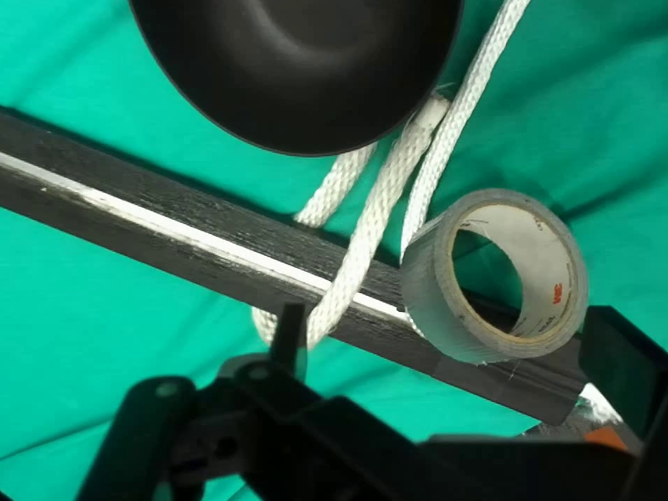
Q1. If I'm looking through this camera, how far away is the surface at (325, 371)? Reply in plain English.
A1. The surface at (325, 371) appears at a camera distance of 39.6 centimetres.

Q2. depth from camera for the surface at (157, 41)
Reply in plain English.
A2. From the viewpoint of this photo, the surface at (157, 41) is 28.9 centimetres away.

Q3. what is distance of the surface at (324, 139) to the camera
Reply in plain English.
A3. The surface at (324, 139) appears at a camera distance of 29.5 centimetres.

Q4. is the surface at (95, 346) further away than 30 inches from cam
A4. Nope

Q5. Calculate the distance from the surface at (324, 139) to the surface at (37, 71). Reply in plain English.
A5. The actual distance between the surface at (324, 139) and the surface at (37, 71) is close to 21.6 centimetres.

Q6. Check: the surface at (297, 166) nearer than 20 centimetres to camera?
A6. Nope

